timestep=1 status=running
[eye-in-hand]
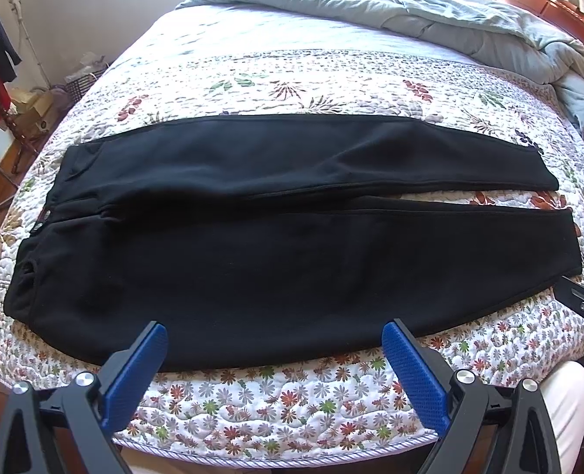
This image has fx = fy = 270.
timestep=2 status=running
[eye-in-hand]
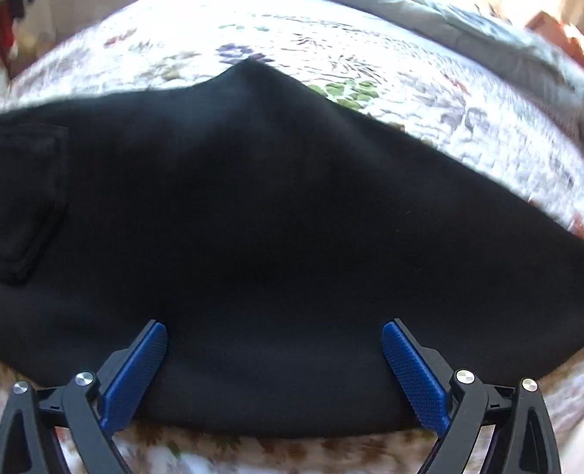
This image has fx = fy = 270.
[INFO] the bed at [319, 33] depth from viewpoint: 37.7 centimeters
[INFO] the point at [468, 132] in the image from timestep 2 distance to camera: 24.2 centimeters
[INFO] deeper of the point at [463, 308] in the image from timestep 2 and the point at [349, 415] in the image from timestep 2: the point at [463, 308] in the image from timestep 2
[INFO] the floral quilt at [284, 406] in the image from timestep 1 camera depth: 19.1 centimeters
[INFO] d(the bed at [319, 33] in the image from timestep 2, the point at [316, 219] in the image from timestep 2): 44.3 centimeters
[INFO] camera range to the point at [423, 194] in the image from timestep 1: 30.2 centimeters
